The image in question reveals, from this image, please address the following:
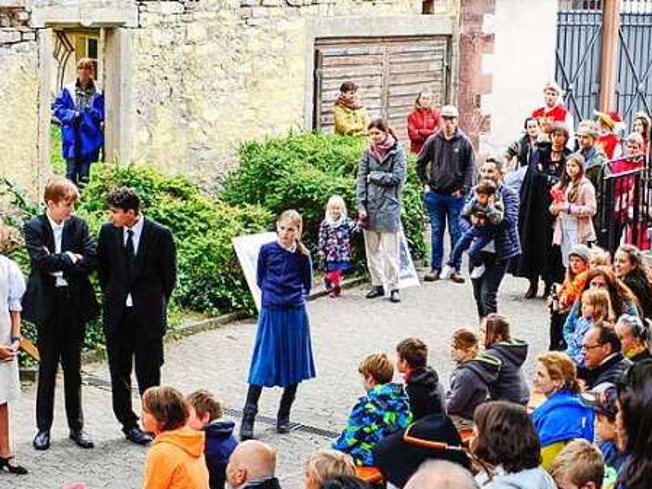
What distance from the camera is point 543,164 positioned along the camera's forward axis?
15.6 m

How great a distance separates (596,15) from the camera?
79.0 ft

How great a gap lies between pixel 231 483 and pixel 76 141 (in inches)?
460

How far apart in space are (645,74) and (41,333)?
15717 millimetres

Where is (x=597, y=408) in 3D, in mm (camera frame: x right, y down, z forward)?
(1309, 793, 7513)

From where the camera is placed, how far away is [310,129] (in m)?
19.8

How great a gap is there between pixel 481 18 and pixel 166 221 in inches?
308

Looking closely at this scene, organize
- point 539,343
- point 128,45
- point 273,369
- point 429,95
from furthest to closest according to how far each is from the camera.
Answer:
point 429,95 > point 128,45 > point 539,343 > point 273,369

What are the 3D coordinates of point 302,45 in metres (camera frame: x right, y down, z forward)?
(-0.28, -2.46, 19.60)

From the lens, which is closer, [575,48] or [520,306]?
[520,306]

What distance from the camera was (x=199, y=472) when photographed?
312 inches

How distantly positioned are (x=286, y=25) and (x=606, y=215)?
5121 mm

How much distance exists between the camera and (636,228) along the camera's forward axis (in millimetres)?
16888

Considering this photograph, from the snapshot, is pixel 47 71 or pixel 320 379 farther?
pixel 47 71

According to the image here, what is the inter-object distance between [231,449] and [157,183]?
806 cm

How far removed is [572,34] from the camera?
2372cm

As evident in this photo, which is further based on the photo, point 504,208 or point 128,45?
point 128,45

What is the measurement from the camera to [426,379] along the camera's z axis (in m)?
8.93

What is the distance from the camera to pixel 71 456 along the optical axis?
1125 centimetres

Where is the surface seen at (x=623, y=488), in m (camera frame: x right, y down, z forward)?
(0.98, 0.81, 5.13)

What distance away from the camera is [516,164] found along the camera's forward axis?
57.2ft

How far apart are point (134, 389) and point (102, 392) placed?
0.26 metres

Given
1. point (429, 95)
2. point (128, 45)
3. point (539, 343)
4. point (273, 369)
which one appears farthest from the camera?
point (429, 95)
